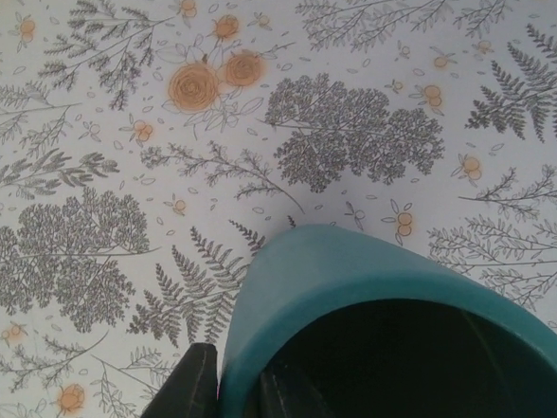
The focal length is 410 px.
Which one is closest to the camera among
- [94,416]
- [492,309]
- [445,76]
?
[492,309]

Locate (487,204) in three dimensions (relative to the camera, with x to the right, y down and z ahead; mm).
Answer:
(144, -3, 300)

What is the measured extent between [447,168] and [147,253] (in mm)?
226

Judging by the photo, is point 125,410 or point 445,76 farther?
point 445,76

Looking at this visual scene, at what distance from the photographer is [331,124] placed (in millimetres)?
309

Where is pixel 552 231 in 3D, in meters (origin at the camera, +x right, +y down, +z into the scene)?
(0.186, 0.016, 0.297)

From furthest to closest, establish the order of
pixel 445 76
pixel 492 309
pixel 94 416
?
pixel 445 76 → pixel 94 416 → pixel 492 309

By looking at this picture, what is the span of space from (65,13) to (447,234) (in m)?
0.347

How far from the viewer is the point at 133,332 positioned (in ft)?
0.938

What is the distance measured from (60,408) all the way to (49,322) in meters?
0.062

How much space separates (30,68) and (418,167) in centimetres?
31.6

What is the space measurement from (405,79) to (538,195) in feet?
0.402

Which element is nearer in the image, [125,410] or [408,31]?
[125,410]

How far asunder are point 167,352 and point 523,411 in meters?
0.235

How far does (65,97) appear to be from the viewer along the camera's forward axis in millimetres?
312

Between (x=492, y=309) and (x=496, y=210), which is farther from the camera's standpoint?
(x=496, y=210)

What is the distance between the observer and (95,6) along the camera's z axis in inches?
12.76

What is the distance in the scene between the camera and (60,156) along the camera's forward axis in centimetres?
30.5

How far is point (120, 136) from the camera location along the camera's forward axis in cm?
30.8

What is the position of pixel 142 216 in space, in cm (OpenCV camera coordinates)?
(-10.3, 0.6, 29.8)

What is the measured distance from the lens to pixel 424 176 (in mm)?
303

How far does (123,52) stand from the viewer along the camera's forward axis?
318mm

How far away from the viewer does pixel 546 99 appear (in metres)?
0.311
